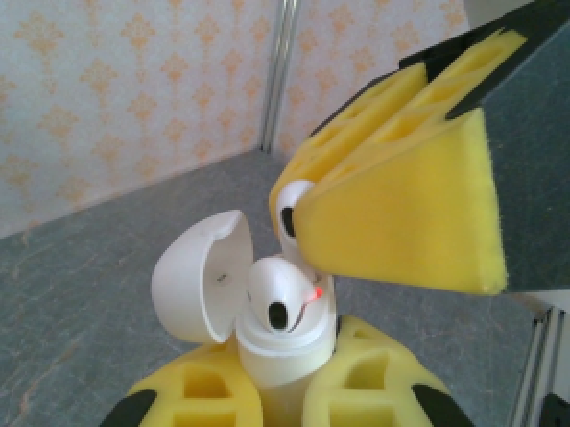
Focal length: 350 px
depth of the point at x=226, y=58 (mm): 721
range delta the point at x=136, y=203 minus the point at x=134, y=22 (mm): 116
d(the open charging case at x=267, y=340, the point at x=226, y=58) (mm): 748
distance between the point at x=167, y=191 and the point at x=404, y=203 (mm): 695
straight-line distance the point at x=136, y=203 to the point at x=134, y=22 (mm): 309
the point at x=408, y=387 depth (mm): 61
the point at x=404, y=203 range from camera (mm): 63
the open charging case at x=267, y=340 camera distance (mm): 67
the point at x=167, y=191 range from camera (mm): 710
